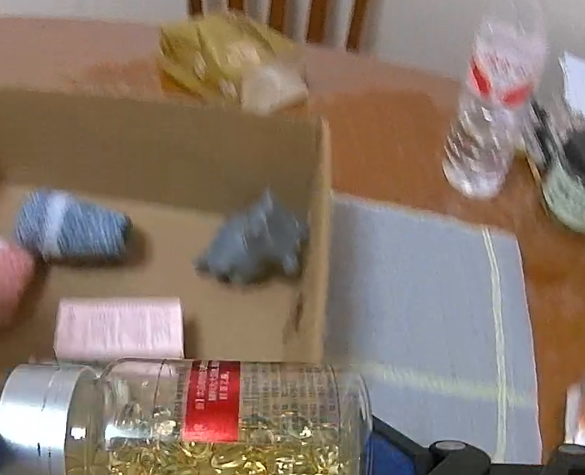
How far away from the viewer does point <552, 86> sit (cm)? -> roughly 114.2 cm
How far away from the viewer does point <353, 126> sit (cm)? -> roughly 54.7 cm
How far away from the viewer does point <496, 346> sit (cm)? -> roughly 38.9 cm
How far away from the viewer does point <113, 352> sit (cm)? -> roughly 31.0 cm
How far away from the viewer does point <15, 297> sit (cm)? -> roughly 33.1 cm
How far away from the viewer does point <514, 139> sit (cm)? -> roughly 45.6 cm
